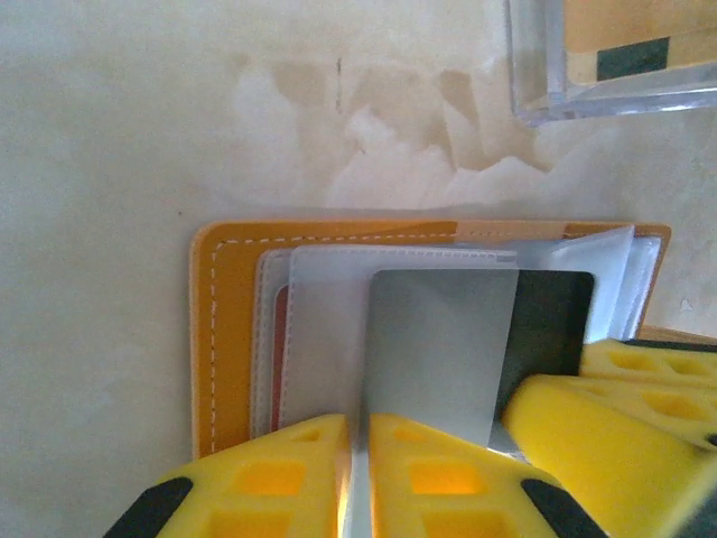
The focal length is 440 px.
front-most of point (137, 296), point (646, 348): point (137, 296)
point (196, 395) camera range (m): 0.078
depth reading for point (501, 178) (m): 0.108
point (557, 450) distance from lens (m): 0.096
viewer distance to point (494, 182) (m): 0.107
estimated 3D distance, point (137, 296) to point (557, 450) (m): 0.090
